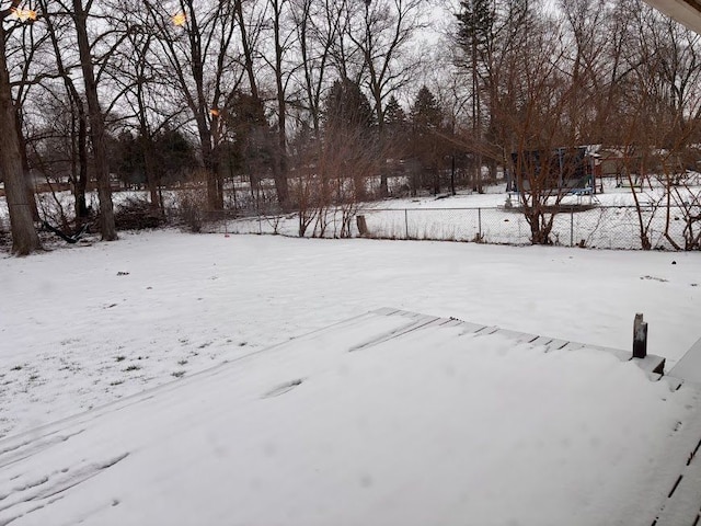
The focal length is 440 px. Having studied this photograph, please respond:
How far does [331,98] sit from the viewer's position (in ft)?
89.2

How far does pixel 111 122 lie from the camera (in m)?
14.4

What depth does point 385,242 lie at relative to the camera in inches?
444

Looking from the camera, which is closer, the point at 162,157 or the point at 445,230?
the point at 445,230

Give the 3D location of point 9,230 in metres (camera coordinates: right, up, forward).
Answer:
(-12.12, 1.15, 15.79)

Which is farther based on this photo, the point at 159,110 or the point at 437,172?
the point at 437,172

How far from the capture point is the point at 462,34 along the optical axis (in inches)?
1139

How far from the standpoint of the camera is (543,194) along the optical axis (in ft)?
29.8

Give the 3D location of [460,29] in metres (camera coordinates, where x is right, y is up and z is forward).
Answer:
(7.29, 15.49, 29.44)

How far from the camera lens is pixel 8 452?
249 cm

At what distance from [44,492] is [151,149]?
2161 cm

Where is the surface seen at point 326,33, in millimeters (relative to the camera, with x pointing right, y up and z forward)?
(-1420, 13834, 26797)

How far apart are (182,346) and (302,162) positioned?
9.10m

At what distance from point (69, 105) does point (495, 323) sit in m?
19.9

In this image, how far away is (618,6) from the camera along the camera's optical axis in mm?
19359

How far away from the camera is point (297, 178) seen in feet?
42.3

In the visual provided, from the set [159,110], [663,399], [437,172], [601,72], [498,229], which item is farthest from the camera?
[437,172]

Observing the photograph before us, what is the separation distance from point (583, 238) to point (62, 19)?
1778 centimetres

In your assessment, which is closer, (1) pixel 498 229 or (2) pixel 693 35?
(1) pixel 498 229

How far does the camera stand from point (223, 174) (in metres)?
22.6

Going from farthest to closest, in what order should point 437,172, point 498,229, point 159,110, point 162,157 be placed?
point 437,172 → point 162,157 → point 159,110 → point 498,229

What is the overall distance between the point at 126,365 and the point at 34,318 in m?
2.77

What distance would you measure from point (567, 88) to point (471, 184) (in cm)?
2343
